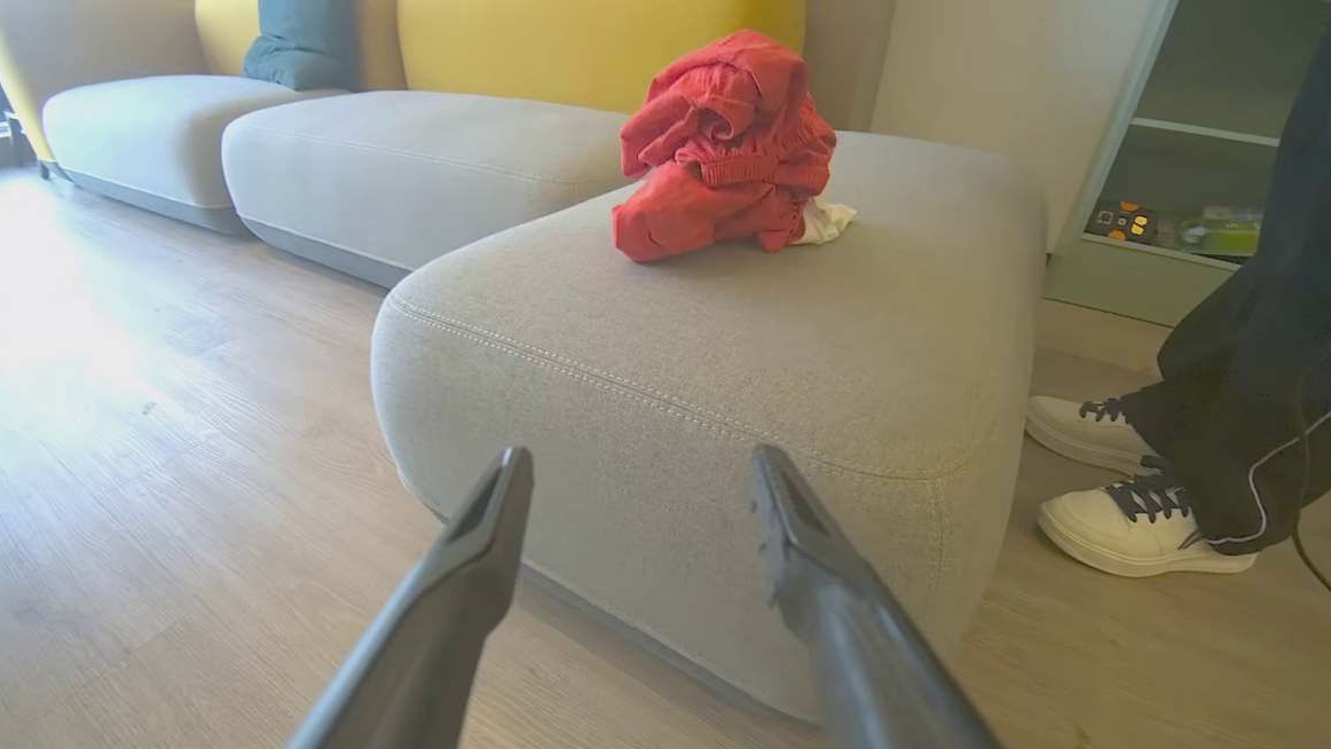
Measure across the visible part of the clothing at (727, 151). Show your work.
True size ≈ 15.8 cm
Opposite edges: (718, 41), (735, 240)
Size in pixels = √((735 - 718)² + (240 - 41)²) = 200 px
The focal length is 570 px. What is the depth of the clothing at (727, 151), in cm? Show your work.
Depth = focal length · true size / size in pixels = 570 · 15.8 / 200 = 45.0 cm
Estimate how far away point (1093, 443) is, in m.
0.84
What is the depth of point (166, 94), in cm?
149.6
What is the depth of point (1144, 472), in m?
0.70
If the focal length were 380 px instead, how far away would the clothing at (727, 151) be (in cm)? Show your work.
Depth = focal length · true size / size in pixels = 380 · 15.8 / 200 = 30.0 cm
